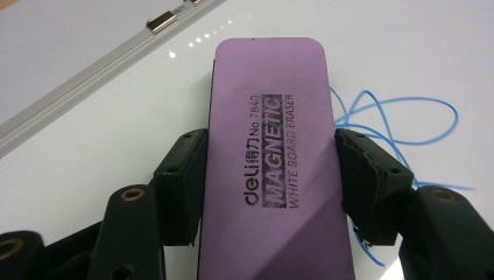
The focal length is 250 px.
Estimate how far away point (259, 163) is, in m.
0.086
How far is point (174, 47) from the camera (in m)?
0.156
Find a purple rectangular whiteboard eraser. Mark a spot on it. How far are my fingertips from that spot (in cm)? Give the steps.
Where the fingertips would meet: pixel (268, 157), depth ~ 11.4 cm
Purple rectangular whiteboard eraser: pixel (275, 230), depth ~ 7.8 cm
Ahead = object depth - fingertip depth = 7.8 - 11.4 = -3.6 cm
Right of the fingertips ~ -0.1 cm
Down from the fingertips ~ 2.0 cm
Straight-line distance = sqrt(ahead**2 + right**2 + down**2) = sqrt((-3.6)**2 + (-0.1)**2 + 2.0**2) = 4.1 cm
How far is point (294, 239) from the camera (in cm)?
7.7
